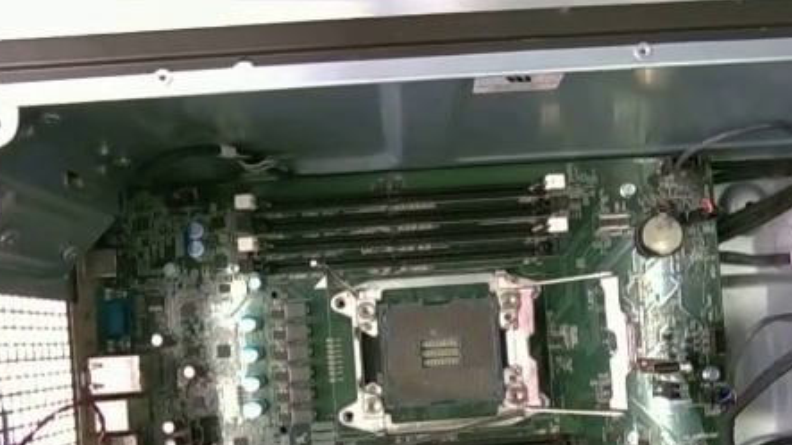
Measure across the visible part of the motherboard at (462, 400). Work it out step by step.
True span ~ 28.1 cm
Endpoints: (136, 400), (728, 400)
Span in pixels = 728 - 136 = 592 px
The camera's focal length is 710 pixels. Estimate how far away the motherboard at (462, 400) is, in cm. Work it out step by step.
Distance from the camera = focal length * true span / span in pixels = 710 * 28.1 / 592 = 33.7 cm
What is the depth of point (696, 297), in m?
0.354
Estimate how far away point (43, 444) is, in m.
0.280
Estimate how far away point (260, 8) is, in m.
0.199
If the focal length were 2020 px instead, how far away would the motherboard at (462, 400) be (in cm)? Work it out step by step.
Distance from the camera = focal length * true span / span in pixels = 2020 * 28.1 / 592 = 95.9 cm
